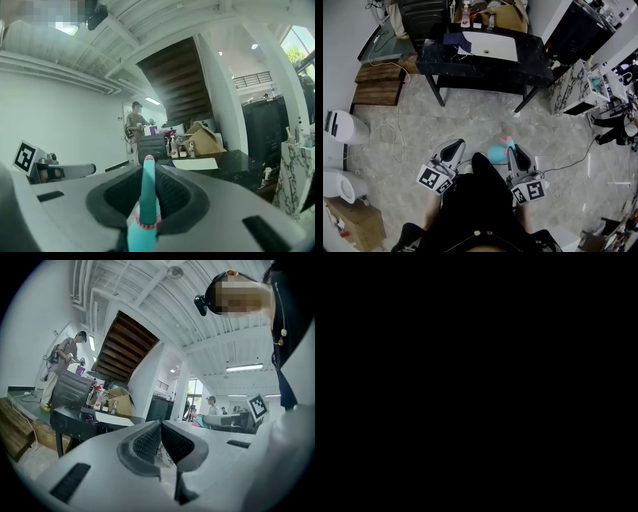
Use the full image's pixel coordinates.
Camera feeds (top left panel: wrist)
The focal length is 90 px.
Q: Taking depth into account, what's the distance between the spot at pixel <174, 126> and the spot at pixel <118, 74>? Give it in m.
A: 1.943 m
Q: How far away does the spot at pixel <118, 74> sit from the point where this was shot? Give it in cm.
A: 205.9 cm
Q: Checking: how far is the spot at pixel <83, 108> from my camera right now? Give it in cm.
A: 183.1 cm
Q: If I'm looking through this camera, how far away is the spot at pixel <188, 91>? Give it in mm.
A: 2275 mm
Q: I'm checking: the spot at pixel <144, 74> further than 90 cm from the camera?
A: yes
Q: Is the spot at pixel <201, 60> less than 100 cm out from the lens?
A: no
